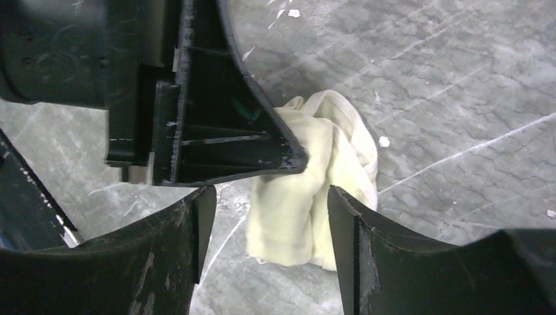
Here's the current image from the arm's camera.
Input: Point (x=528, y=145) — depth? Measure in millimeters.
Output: approximately 162 mm
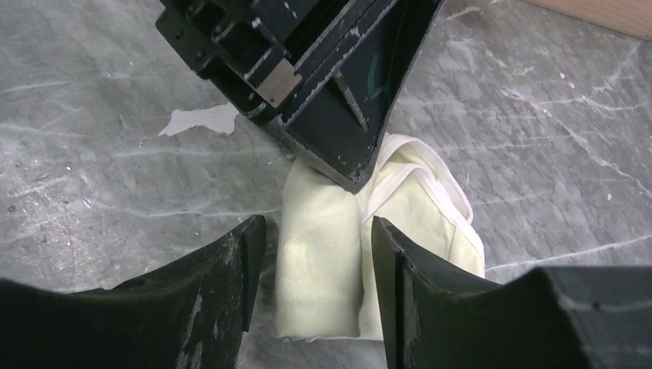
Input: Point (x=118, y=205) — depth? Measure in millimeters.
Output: approximately 142 mm
